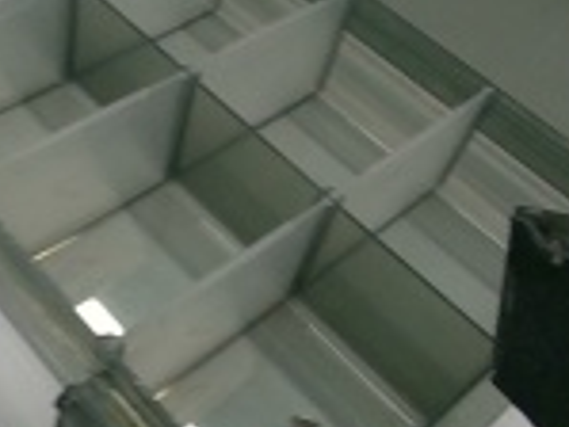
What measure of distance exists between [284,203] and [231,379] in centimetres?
4.4

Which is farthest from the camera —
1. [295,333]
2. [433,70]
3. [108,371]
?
[433,70]

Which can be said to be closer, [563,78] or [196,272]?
[196,272]

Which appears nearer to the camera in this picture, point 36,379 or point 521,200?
point 36,379

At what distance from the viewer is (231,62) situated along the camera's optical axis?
21.7cm

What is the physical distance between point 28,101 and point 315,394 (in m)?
0.120

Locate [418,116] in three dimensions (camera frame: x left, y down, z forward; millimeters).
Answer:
(-37, -28, 248)

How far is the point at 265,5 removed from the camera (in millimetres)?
271

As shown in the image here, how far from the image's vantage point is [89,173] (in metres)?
0.201

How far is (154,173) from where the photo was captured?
22.5 cm

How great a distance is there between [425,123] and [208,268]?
7.8 centimetres

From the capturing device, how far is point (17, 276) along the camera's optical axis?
16.4cm

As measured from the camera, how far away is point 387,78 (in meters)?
0.249

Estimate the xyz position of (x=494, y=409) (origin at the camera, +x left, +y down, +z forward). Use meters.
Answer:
(-0.040, 0.038, 0.170)

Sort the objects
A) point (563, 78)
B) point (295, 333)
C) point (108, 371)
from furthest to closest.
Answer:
point (563, 78)
point (295, 333)
point (108, 371)

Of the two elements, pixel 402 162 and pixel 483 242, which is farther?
pixel 483 242

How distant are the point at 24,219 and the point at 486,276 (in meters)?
0.126

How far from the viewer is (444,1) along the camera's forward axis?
1.033 ft

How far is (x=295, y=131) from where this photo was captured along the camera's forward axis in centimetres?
25.7

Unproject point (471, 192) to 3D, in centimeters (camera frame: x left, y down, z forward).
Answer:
(-5.3, -0.6, 25.6)

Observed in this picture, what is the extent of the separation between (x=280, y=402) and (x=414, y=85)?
99 millimetres

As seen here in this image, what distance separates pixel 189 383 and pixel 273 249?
0.042 meters

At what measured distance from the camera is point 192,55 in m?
0.271
